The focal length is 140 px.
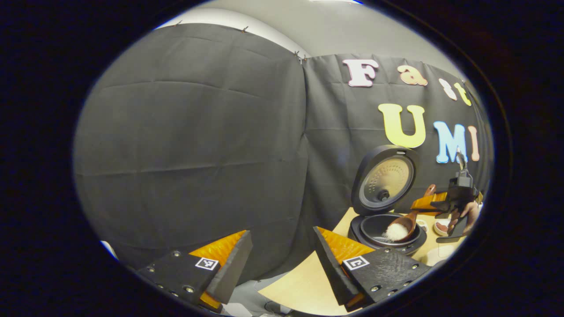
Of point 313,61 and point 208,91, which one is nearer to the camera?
point 208,91

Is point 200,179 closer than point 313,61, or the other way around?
point 200,179

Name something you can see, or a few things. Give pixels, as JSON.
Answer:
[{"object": "wooden spoon", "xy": [403, 222]}, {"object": "rice cooker", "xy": [387, 229]}]

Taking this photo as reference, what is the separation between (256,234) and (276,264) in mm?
430

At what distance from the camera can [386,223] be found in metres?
0.35

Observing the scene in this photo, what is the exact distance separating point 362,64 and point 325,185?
1.15 meters

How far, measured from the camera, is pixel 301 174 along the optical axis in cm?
95.5

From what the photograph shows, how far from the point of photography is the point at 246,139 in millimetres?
652

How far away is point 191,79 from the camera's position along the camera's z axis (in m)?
0.42

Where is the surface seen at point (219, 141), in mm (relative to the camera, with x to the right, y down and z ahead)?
(-267, -87, 554)

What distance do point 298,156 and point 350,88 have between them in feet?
2.31

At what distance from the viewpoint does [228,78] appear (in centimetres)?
55.3

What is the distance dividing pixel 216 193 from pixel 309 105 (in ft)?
3.04

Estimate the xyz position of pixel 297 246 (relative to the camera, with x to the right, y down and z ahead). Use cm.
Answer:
(12.0, 79.8, 93.4)

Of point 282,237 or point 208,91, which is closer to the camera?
point 208,91

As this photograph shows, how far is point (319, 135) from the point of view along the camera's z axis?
939 millimetres

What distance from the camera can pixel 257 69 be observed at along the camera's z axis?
0.68 metres

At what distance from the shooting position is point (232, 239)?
11.6 cm
